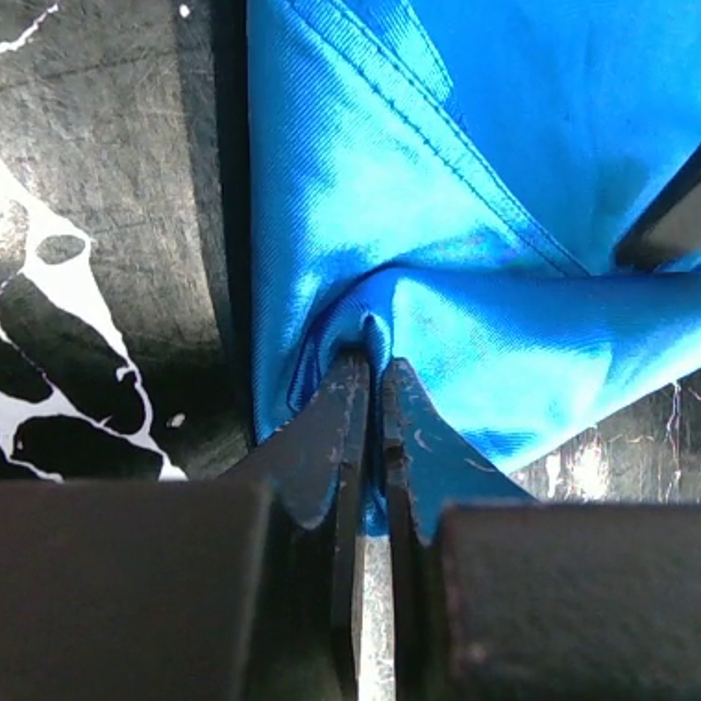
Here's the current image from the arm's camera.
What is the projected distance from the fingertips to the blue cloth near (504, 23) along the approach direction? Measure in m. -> Roughly 0.077 meters ahead of the tips.
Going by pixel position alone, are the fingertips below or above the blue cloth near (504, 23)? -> The fingertips appear below the blue cloth near (504, 23) in the frame.
